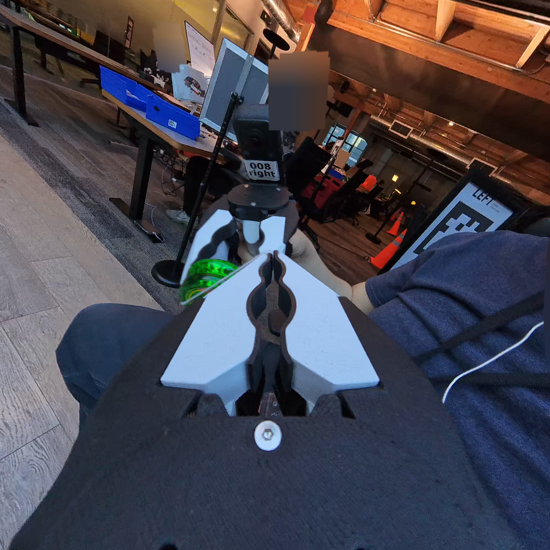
Give me the range from the camera to the yoyo at (208, 280). In m, please.
Answer:
Approx. 0.173 m
What's the distance from my viewpoint to point (53, 94)? In m, please.
Answer:
Approx. 3.130 m
What's the distance to point (55, 259) from the camera position? In m, please.
Answer:
Approx. 1.110 m
I want to know how far the yoyo at (208, 280) is from point (293, 6). In m, please.
Answer:
Approx. 7.210 m
What's the camera depth reading for point (260, 335)? In m, please.
Answer:
Approx. 0.079 m
